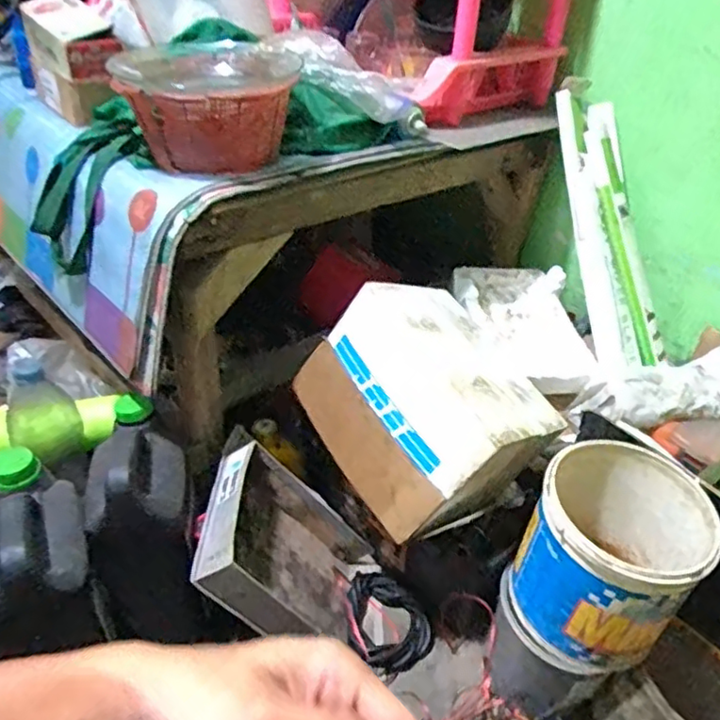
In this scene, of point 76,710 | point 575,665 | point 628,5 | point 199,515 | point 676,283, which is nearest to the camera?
point 76,710

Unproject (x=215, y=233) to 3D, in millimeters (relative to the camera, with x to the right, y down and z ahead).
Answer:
(-159, -140, 669)

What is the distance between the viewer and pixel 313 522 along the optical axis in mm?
871

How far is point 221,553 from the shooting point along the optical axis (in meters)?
0.676

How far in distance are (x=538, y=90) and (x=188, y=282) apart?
0.663 m

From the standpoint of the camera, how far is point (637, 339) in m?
0.952

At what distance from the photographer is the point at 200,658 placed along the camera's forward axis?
265 millimetres

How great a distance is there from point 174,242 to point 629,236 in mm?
686

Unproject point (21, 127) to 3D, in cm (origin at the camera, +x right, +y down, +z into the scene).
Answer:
(-46.8, -32.2, 84.7)

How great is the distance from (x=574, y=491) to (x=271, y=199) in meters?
0.541

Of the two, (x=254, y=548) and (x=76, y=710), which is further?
(x=254, y=548)

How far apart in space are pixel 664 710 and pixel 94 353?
938 mm

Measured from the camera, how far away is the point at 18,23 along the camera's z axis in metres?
0.854

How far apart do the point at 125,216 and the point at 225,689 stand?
0.581m

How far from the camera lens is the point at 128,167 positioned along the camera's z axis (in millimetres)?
711

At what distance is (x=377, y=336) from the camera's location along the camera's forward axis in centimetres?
74.8

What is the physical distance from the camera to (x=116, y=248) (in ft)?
2.392

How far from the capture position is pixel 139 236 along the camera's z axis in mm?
665

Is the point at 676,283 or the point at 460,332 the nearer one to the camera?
the point at 460,332

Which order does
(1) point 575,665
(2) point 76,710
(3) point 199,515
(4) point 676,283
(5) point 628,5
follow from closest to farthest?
(2) point 76,710, (1) point 575,665, (3) point 199,515, (5) point 628,5, (4) point 676,283

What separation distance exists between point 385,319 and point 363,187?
18.6 centimetres

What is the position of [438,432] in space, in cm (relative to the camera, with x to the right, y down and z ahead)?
(9.1, 8.3, 69.5)

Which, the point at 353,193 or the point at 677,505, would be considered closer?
the point at 677,505
